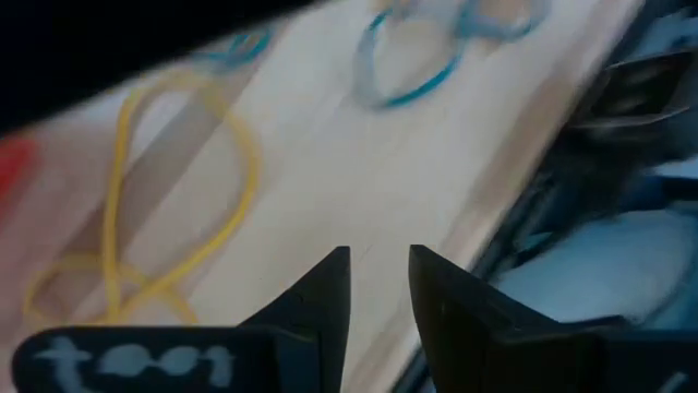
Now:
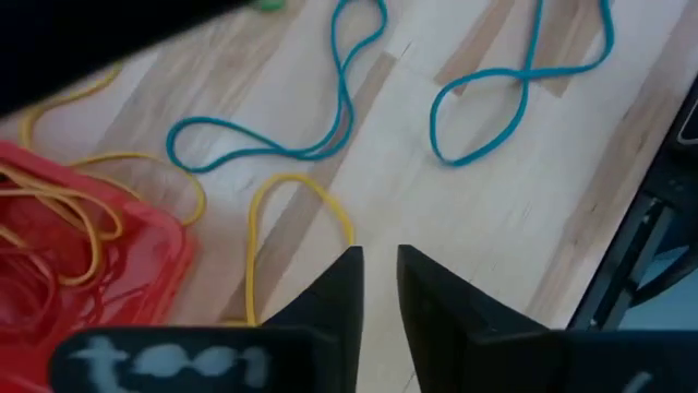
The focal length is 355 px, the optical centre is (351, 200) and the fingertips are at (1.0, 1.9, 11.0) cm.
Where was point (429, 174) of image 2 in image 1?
[352, 113]
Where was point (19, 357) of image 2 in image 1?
out of view
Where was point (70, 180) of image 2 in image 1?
out of view
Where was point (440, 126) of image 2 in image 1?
[375, 56]
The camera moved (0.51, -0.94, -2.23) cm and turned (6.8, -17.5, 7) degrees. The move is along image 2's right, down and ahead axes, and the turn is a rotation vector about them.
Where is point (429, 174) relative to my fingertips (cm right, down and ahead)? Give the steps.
In image 1: (352, 113)
Lens distortion: small
Corrected for the turn = (352, 113) rotated by (-6.8, 17.5, -7) degrees = (454, 148)
Parallax in y = 148 - 174 = -26 px
Pixels from centre = 148 - 200 = -52 px
Depth = (focal length * move down - pixels from centre * move ahead) / parallax = (355 * (-0.94) - (-52) * (-2.23)) / (-26) = (-333.7 - 115.96) / (-26) = -449.66 / (-26) = 17.3 cm
Right of the camera = (x - centre x) * depth / focal length = (429 - 351) * 17.3 / 355 = 3.8 cm
Down from the camera = (y - centre y) * depth / focal length = (174 - 200) * 17.3 / 355 = -1.3 cm
From the fingertips = (right, down, depth) - fingertips = (3.8, -1.3, 17.3) - (1.0, 1.9, 11.0) = (2.8, -3.2, 6.3) cm
Between the fingers? no
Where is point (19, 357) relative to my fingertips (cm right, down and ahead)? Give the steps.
In image 1: out of view, so can't triangulate
Estimated depth ~ 15.0 cm
Right of the camera ~ -14.2 cm
Down from the camera ~ 6.7 cm
From the fingertips = (right, down, depth) - fingertips = (-14.2, 6.7, 15.0) - (1.0, 1.9, 11.0) = (-15.2, 4.8, 4.0) cm
Between the fingers? no
